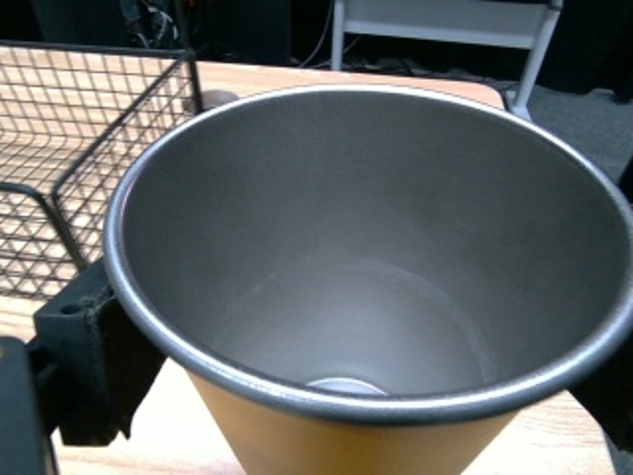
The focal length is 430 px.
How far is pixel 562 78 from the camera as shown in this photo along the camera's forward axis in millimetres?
1831

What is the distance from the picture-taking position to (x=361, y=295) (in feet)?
0.41

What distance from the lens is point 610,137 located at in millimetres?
1553

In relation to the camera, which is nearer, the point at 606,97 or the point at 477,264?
the point at 477,264

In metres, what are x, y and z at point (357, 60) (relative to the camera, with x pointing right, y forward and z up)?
(0.189, 2.014, 0.831)

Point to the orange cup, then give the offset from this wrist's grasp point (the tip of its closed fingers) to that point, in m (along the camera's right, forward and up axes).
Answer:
(378,246), offset (0.009, 0.005, 0.004)

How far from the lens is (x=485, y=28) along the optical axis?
5.014 ft

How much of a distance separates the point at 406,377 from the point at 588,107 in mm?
1999

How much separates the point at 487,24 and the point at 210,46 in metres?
1.13

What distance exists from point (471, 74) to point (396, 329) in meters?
2.06

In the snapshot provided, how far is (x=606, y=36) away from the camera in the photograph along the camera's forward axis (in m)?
1.67

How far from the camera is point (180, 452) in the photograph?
0.16 metres

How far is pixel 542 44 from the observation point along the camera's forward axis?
58.69 inches

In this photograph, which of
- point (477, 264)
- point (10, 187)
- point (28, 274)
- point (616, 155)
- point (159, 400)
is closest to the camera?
point (477, 264)

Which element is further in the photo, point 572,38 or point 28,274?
point 572,38

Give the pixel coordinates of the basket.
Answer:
(12, 149)

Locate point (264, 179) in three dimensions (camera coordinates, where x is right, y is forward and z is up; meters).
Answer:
(-0.012, 0.099, 0.013)

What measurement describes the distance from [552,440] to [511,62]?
2.10 metres

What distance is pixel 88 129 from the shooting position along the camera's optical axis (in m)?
0.34
